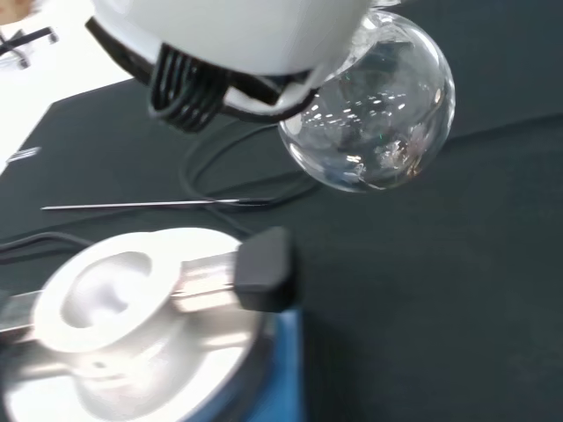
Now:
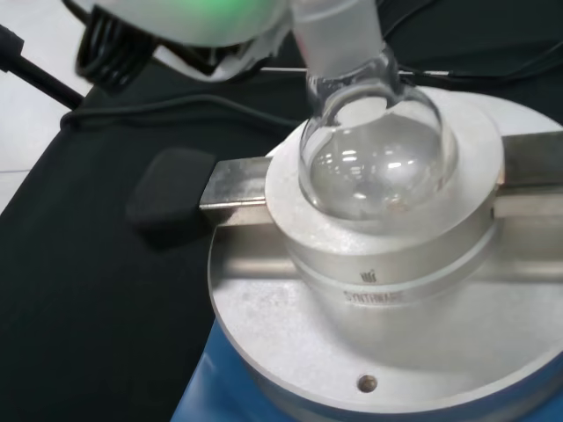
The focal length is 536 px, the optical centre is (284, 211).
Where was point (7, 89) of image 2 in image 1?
out of view
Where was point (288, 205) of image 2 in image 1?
[50, 323]
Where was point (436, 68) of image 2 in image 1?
[230, 196]
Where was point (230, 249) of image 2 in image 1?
[24, 360]
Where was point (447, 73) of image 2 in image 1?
[236, 200]
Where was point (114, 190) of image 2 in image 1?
out of view
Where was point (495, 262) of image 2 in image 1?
[188, 341]
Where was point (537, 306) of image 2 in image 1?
[206, 365]
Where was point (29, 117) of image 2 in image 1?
out of view
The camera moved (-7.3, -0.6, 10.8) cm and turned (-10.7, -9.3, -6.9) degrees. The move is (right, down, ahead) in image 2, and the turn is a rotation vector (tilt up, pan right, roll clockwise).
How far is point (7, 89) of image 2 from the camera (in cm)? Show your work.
In image 1: out of view, so can't triangulate
Estimated depth ≈ 209.8 cm
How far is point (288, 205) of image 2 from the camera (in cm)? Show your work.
In image 1: (50, 323)
Lens distortion: small
Corrected for the turn = (50, 323) rotated by (10.7, 9.3, 6.9) degrees = (145, 196)
Disparity in x = 145 - 288 = -143 px
Pixels from centre = 145 - 284 = -139 px
Depth = (focal length * move right - pixels from centre * move ahead) / disparity = (536 * (-7.3) - (-139) * 10.8) / (-143) = (-3912.8 - (-1501.2)) / (-143) = -2411.6 / (-143) = 16.9 cm
